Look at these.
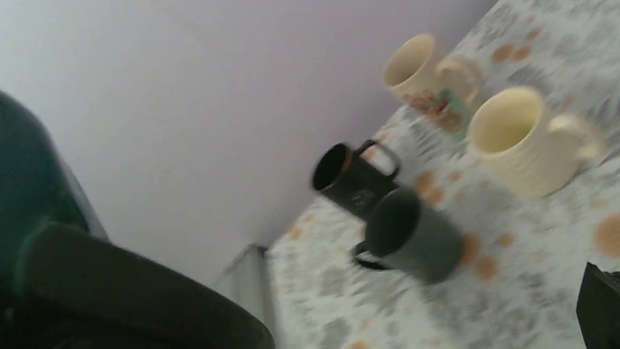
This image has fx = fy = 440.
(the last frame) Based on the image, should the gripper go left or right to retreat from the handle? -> left
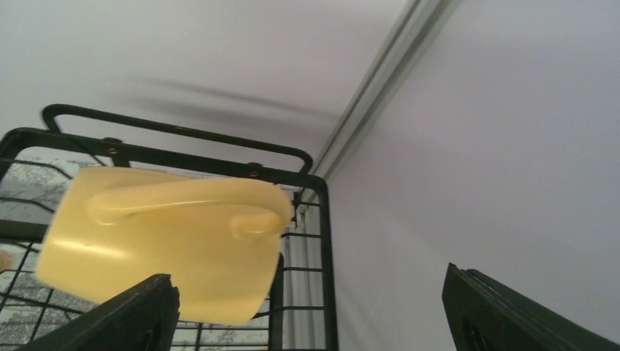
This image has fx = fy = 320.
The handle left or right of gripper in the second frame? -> left
